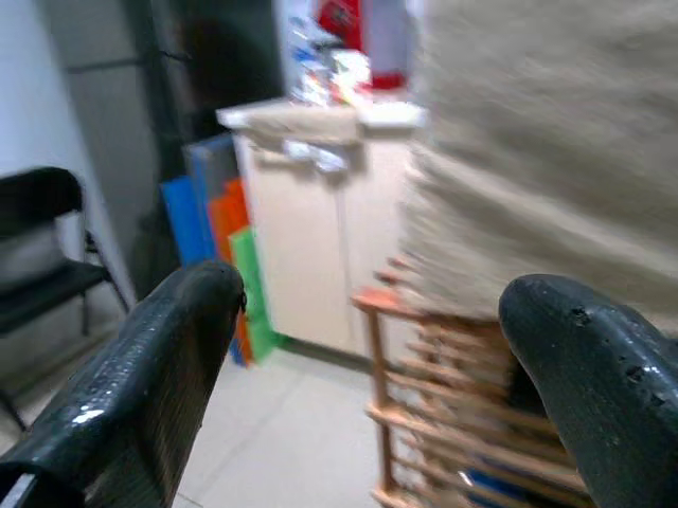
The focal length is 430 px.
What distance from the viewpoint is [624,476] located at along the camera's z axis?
0.064 metres

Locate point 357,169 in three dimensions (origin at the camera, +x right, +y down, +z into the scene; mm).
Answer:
(46, -174, 979)

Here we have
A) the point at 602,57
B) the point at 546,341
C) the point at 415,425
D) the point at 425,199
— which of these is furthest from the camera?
the point at 415,425

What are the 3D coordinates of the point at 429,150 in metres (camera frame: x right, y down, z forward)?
(0.091, -0.094, 0.421)

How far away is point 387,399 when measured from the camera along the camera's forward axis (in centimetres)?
62.0

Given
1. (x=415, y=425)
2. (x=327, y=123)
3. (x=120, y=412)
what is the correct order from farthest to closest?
(x=327, y=123)
(x=415, y=425)
(x=120, y=412)

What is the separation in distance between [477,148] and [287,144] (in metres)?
0.690

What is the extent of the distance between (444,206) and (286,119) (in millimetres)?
668

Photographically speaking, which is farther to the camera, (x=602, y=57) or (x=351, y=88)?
(x=351, y=88)

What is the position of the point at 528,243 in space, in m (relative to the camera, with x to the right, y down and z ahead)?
(0.177, -0.002, 0.396)

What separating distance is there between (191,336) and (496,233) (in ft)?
1.244

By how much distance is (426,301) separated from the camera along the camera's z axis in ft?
1.556

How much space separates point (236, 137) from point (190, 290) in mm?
1089

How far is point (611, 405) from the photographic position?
0.066m

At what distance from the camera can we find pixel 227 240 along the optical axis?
1.188m

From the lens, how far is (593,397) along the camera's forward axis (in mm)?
70

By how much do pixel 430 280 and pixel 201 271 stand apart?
0.397m

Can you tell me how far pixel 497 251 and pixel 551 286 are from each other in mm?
344

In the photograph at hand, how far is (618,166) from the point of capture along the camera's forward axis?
1.127 feet

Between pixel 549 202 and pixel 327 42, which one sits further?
pixel 327 42

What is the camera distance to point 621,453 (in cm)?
6.4

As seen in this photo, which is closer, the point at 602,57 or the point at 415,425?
the point at 602,57

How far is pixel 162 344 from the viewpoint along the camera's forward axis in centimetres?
6.5
